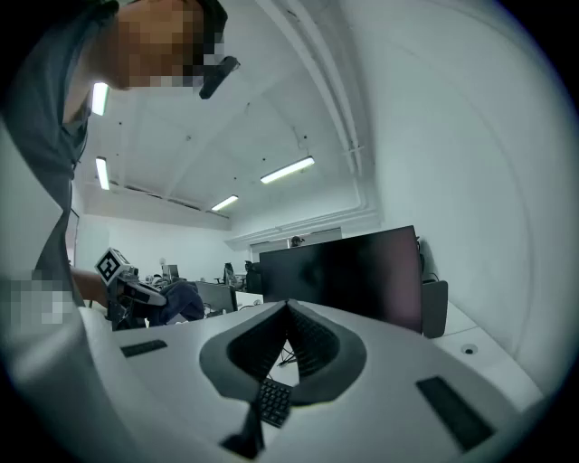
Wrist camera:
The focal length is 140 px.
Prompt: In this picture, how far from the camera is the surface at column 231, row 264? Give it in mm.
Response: Approx. 4538 millimeters

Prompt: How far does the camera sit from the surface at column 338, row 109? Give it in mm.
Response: Approx. 1409 millimeters

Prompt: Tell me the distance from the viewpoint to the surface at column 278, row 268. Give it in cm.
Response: Approx. 56.6 centimeters

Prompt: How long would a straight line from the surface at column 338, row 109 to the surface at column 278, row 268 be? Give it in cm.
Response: Approx. 208.8 centimeters

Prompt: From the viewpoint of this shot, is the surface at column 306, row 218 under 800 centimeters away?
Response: Yes

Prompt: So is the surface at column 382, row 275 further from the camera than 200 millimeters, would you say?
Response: Yes

